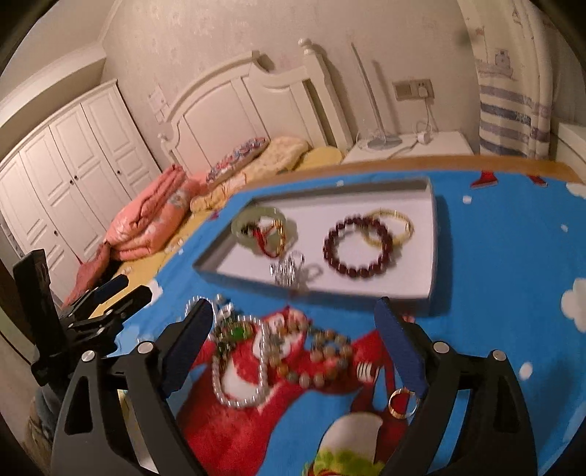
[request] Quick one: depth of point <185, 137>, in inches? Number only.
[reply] 57.4
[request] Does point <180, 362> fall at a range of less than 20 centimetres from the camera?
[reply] Yes.
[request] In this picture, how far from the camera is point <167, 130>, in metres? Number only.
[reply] 1.569
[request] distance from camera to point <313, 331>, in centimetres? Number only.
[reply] 18.3
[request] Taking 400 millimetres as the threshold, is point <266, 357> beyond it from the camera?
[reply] No.
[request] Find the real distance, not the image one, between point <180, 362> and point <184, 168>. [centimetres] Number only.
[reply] 203.1
